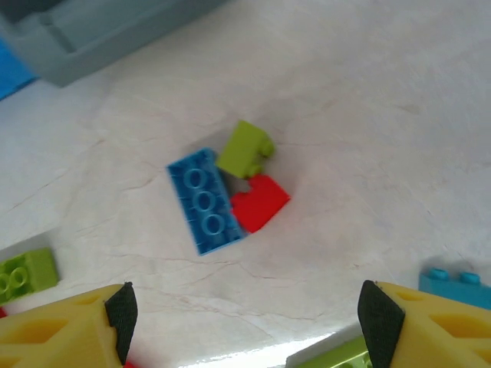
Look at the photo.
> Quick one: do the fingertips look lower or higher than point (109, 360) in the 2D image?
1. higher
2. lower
1.
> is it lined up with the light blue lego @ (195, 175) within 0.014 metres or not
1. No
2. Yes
1.
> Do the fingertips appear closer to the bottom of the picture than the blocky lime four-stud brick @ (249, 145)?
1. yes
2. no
1.
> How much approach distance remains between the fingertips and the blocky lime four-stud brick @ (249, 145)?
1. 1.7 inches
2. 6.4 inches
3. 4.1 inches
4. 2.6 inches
3.
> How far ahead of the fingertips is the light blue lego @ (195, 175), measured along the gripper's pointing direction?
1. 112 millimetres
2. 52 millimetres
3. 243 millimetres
1.
